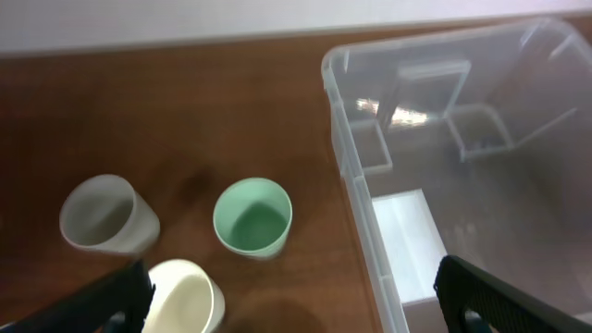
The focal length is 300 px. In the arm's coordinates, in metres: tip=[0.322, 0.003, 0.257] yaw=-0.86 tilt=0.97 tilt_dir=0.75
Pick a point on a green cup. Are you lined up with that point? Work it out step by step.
Green cup: at (253, 204)
Going straight down, the gripper lands at: (306, 318)
Offset right in the image ≈ -0.061 m
Offset up in the image ≈ 0.119 m
Image right, in the arm's axes = (cos(yaw), sin(yaw)) = (cos(-0.86), sin(-0.86)) = (0.652, -0.758)
Image up, in the arm's axes = (-sin(yaw), cos(yaw)) = (0.758, 0.652)
Move = offset right × image right + offset up × image up = -0.061 × (0.652, -0.758) + 0.119 × (0.758, 0.652) = (0.050, 0.124) m
Target = tip + move = (0.322, 0.003) + (0.050, 0.124) = (0.372, 0.127) m
Length of the move = √(0.050² + 0.124²) = 0.134 m
Lined up (within 0.02 m)? 0.134 ≥ 0.02, so no
